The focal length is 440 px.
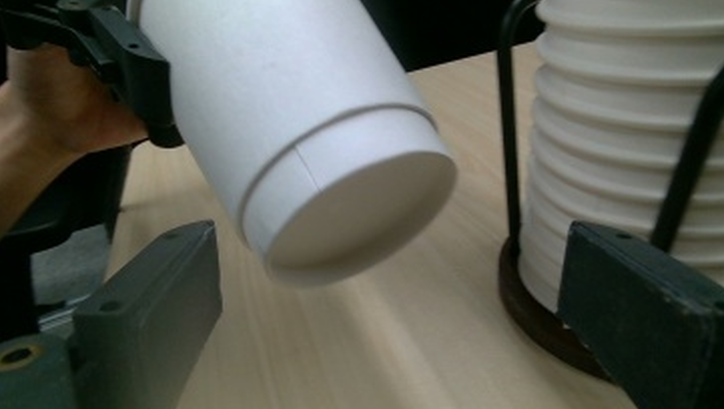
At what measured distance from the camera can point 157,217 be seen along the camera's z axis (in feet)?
1.073

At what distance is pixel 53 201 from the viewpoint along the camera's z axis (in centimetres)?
34.0

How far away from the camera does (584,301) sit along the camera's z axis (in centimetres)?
9.1

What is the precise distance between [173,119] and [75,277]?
4.688ft

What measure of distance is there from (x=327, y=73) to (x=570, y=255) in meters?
0.069

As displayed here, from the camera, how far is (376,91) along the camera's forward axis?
107 millimetres

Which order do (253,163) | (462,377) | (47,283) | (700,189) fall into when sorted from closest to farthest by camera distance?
(253,163) → (700,189) → (462,377) → (47,283)

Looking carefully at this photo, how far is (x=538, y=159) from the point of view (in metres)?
0.168

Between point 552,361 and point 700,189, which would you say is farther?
point 552,361

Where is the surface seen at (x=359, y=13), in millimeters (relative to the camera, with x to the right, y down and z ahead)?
(-1, -54, 124)

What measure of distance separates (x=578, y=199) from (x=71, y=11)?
178 mm

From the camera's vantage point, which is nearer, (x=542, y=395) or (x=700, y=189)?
(x=700, y=189)

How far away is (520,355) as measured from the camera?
18.3 centimetres

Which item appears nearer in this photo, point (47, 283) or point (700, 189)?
point (700, 189)

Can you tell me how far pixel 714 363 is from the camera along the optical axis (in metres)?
0.063

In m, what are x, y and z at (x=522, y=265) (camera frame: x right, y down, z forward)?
(0.073, 0.028, 0.200)

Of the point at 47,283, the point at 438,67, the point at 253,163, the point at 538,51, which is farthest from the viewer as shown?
the point at 47,283

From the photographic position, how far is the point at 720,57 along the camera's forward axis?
4.34 inches

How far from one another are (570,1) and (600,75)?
2.4cm

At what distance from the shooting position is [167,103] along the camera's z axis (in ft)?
0.433

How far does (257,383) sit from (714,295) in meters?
0.170

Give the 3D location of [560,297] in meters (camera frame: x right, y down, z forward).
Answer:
(0.045, 0.021, 0.100)
